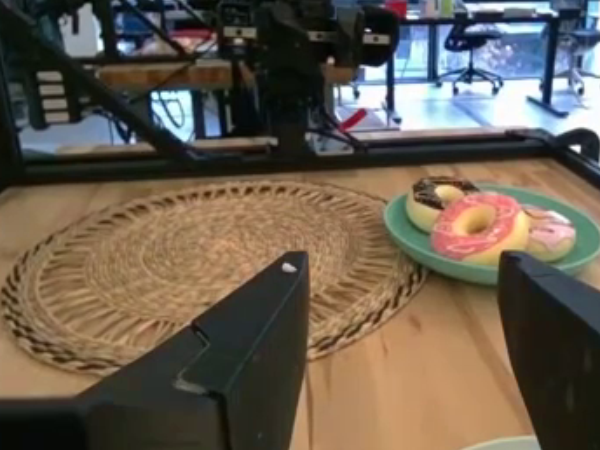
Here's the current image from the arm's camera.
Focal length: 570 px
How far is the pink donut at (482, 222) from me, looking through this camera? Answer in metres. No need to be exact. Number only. 0.50
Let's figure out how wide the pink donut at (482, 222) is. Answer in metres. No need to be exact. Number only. 0.08
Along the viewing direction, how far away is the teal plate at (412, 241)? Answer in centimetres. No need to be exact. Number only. 52
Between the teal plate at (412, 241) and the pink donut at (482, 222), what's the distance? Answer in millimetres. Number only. 66
